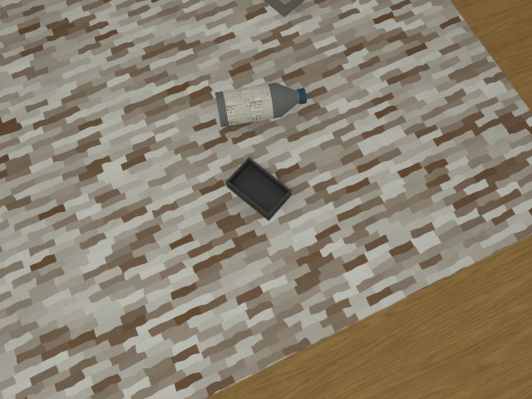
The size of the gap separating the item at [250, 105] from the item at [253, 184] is 73mm.
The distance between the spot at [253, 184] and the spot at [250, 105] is 149mm.
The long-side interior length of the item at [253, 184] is 96mm.
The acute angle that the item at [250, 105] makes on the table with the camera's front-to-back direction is 79 deg.
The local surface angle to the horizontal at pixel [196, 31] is 0 deg.
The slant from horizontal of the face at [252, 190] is 0 deg.
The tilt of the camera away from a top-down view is 19 deg.
